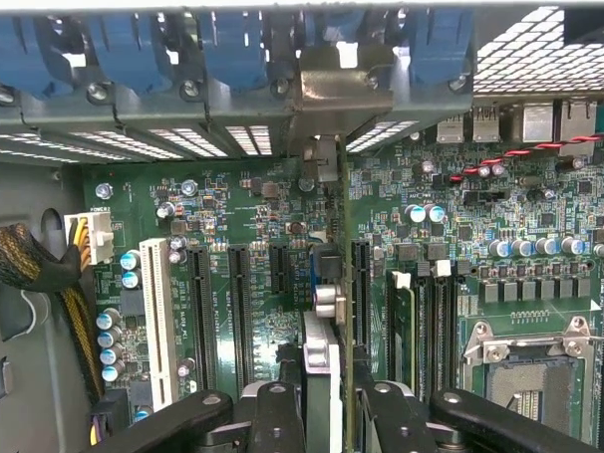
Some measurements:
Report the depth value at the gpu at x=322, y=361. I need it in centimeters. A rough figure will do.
I'd say 12 centimetres.
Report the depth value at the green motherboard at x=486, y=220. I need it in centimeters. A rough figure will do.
I'd say 21 centimetres.
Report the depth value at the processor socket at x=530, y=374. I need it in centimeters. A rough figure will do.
I'd say 21 centimetres.
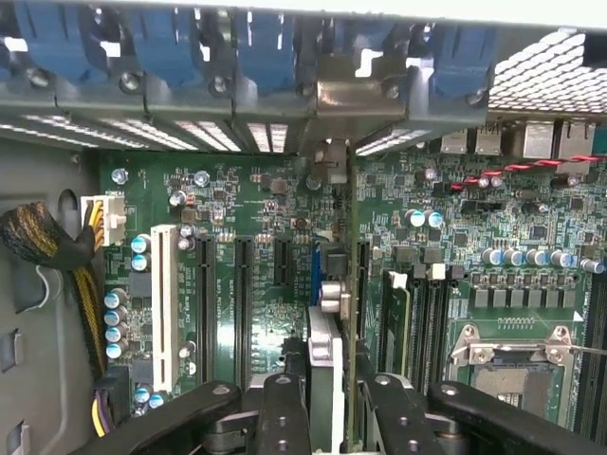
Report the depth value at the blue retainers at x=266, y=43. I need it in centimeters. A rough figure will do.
I'd say 7 centimetres.
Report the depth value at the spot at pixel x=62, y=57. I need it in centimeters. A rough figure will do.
I'd say 7 centimetres.
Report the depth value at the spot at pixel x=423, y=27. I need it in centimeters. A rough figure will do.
I'd say 8 centimetres.
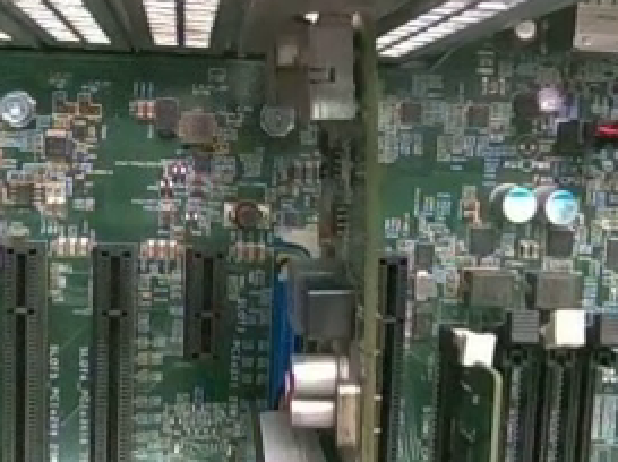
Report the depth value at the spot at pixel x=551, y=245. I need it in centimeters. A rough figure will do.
I'd say 22 centimetres.
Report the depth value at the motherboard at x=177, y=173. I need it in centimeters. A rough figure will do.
I'd say 20 centimetres.
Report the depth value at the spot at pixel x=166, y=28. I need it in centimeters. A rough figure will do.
I'd say 16 centimetres.
